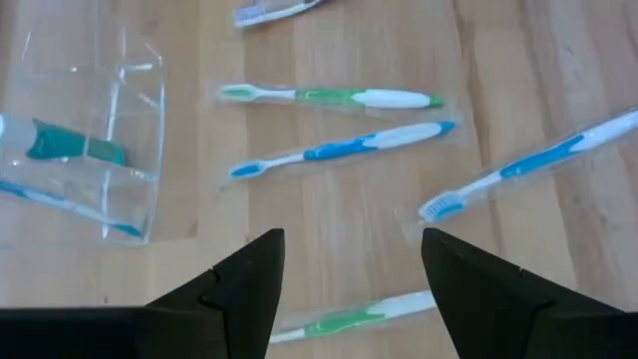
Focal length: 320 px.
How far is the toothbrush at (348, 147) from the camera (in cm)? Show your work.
Actual size ~ 17.9 cm
Edges: (230, 172), (454, 125)
Size in pixels = sqrt((454 - 230)**2 + (172 - 125)**2) = 229 px
Depth = focal length * actual size / size in pixels = 320 * 17.9 / 229 = 25.0 cm
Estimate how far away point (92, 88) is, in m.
0.32
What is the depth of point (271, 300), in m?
0.09
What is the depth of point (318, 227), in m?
0.25
